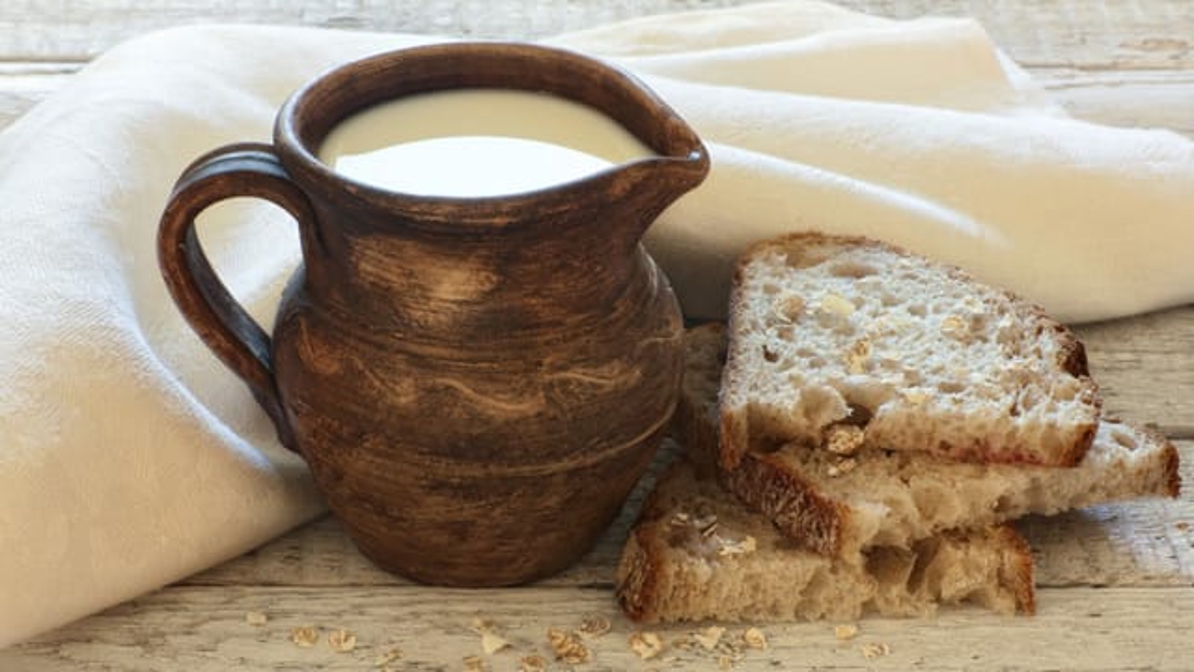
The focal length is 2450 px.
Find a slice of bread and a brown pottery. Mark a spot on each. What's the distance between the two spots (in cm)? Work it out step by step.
Slice of bread: at (907, 478), depth ≈ 68.5 cm
Brown pottery: at (458, 323), depth ≈ 63.0 cm
Gap in the image plane ≈ 13.0 cm
Depth gap = 68.5 − 63.0 = 5.5 cm
Total distance = √(gap in the image plane² + depth gap²) = √(13.0² + 5.5²) = 14.1 cm
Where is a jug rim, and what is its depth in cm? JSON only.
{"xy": [487, 75], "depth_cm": 68.3}
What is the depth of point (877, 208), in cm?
78.2
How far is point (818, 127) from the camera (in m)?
0.819
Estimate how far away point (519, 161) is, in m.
0.649
